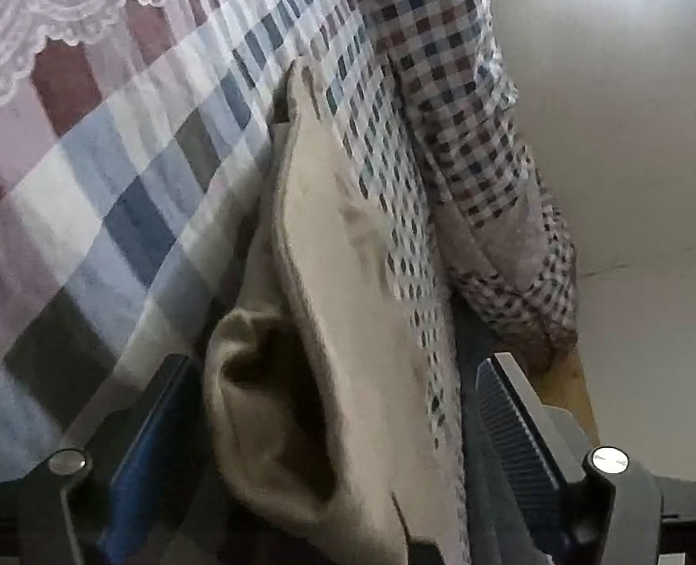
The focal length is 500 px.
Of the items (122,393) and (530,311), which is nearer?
(122,393)

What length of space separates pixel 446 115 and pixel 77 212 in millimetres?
844

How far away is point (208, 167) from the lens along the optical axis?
171 millimetres

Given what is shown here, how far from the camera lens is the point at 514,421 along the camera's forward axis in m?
0.10

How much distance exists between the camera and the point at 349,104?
0.50 metres

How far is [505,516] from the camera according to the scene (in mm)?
938

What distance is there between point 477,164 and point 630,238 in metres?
1.09

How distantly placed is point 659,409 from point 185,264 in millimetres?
1617

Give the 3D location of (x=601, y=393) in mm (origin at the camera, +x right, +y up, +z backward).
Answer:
(820, -377, -1445)

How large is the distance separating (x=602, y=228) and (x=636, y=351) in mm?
467

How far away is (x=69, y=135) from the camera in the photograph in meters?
0.11

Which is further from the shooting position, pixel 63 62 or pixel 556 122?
pixel 556 122

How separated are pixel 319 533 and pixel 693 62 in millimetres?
1699

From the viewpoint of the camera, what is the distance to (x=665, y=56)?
1181 mm

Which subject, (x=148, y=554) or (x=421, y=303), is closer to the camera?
(x=148, y=554)

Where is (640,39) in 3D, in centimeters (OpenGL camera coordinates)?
(88.3, 69.8, -116.1)

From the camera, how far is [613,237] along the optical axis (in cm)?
167.6

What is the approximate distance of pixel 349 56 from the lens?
54.0cm

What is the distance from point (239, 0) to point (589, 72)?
1345mm

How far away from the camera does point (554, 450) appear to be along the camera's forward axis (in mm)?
82

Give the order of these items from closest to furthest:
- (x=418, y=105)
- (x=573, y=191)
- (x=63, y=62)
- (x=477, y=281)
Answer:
(x=63, y=62), (x=418, y=105), (x=477, y=281), (x=573, y=191)

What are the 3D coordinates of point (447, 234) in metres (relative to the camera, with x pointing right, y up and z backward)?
(0.221, 0.106, -1.094)

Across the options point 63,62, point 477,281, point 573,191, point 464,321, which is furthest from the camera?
point 573,191
